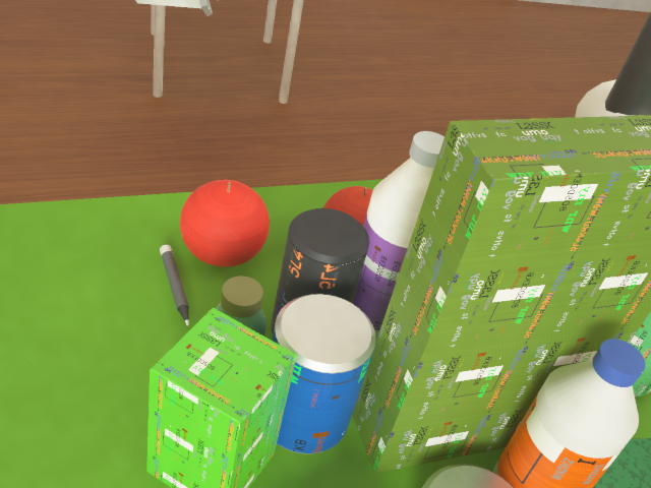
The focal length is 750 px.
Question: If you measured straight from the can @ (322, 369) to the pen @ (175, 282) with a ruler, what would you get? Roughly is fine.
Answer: 22 centimeters

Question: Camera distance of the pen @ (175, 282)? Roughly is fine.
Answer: 68 centimeters

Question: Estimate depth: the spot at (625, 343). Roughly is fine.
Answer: 50 centimeters

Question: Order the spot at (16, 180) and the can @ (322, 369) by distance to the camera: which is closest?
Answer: the can @ (322, 369)

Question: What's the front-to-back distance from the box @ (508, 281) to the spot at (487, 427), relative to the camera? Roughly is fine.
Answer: 13 centimeters

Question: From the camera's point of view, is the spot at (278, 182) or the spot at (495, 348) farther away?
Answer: the spot at (278, 182)

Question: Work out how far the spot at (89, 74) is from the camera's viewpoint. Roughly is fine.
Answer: 226 centimeters

